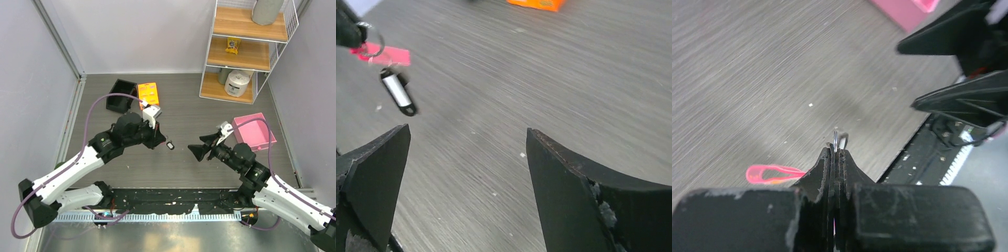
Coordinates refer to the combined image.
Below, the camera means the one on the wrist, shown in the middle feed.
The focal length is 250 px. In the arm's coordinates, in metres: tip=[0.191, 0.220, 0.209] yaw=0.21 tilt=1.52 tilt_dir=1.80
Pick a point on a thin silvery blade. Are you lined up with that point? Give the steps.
Thin silvery blade: at (398, 91)
Going straight down, the gripper lands at: (520, 210)
Error right in the image ≈ -0.070 m
Error up in the image ≈ 0.065 m
Image right, in the arm's axes = (cos(yaw), sin(yaw)) = (cos(0.21), sin(0.21)) = (0.978, 0.208)
Image up, in the arm's axes = (-sin(yaw), cos(yaw)) = (-0.208, 0.978)
Move = error right × image right + error up × image up = -0.070 × (0.978, 0.208) + 0.065 × (-0.208, 0.978) = (-0.082, 0.049) m
New position = tip + move = (0.191, 0.220) + (-0.082, 0.049) = (0.109, 0.269) m
Length of the move = √((-0.082)² + 0.049²) = 0.096 m
Lined up (within 0.02 m)? 0.096 ≥ 0.02, so no
